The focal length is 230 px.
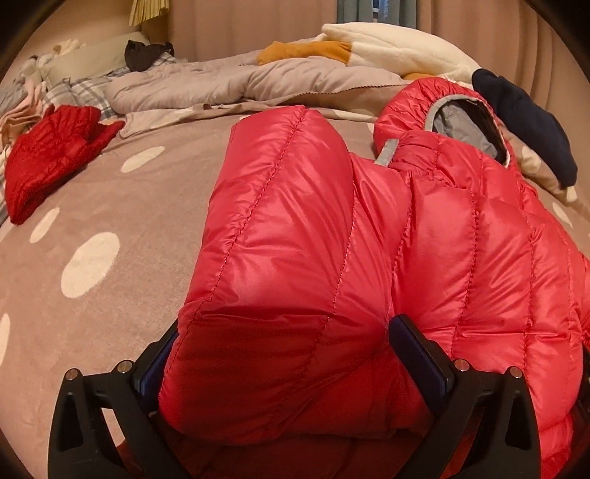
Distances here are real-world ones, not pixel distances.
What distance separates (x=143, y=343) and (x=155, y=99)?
0.603 metres

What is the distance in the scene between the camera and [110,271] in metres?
0.122

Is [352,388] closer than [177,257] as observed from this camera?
Yes

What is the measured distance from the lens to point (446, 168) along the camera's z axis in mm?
109

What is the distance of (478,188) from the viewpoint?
0.334 ft

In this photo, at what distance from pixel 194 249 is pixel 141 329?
6.0cm

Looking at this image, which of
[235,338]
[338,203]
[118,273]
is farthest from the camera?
[118,273]

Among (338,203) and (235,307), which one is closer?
(235,307)

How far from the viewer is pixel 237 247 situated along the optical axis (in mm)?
72

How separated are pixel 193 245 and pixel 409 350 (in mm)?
133

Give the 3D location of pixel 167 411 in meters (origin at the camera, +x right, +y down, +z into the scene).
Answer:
(-0.040, 0.051, 0.051)

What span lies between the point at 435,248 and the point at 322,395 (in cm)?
8.0

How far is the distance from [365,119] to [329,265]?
294 millimetres

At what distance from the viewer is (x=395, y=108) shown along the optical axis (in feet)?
0.669

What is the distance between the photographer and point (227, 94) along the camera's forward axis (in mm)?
356

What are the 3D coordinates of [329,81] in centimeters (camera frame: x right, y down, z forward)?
(5.5, -26.5, 27.6)

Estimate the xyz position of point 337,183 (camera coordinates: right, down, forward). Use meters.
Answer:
(0.018, -0.029, 0.090)

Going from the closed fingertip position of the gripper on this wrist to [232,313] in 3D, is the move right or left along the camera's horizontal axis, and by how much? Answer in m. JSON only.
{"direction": "left", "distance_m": 0.018}

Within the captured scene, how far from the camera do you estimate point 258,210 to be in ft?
0.251

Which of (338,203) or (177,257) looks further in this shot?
(177,257)

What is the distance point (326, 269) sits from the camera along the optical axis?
80mm

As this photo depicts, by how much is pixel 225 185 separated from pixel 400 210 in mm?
78

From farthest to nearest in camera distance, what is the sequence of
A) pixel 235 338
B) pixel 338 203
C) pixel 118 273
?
1. pixel 118 273
2. pixel 338 203
3. pixel 235 338

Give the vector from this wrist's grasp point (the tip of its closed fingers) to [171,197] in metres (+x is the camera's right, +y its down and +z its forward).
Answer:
(-0.105, -0.082, 0.042)

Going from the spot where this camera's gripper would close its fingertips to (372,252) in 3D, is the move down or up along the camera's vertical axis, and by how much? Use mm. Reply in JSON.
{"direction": "up", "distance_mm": 35}

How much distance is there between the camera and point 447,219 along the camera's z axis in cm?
9.3

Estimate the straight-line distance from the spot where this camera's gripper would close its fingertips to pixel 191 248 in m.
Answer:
0.075
